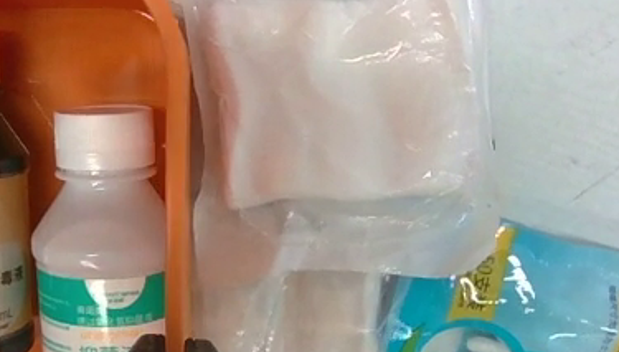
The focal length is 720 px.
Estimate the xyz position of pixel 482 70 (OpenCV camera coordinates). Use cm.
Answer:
(4.9, -3.0, 22.2)

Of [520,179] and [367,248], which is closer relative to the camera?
[367,248]

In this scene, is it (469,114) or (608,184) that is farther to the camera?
(608,184)

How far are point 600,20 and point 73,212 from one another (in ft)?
0.559

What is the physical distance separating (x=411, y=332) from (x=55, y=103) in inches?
5.40

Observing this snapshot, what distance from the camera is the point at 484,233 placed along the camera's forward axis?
233 millimetres

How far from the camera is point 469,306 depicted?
239 millimetres

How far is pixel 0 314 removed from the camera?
0.197 metres

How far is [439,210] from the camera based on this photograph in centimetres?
22.2

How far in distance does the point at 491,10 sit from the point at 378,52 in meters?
0.046

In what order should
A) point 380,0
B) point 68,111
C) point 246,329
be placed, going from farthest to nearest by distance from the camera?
point 246,329 > point 380,0 > point 68,111

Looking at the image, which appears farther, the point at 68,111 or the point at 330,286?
the point at 330,286

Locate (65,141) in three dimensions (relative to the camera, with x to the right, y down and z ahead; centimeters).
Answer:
(-6.8, -1.0, 19.5)

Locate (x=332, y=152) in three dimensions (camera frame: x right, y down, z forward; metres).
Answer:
(0.006, -0.006, 0.212)

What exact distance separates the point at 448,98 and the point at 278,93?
0.048 m

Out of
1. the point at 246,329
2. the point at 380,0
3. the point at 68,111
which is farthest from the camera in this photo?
the point at 246,329

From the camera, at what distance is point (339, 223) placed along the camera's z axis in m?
0.219

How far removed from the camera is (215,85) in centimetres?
21.2

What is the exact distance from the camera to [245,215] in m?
0.216

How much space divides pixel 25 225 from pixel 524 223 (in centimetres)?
16.2

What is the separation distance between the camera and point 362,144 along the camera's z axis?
21.2cm

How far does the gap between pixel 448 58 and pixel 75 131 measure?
0.350 ft

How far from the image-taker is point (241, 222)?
8.56 inches
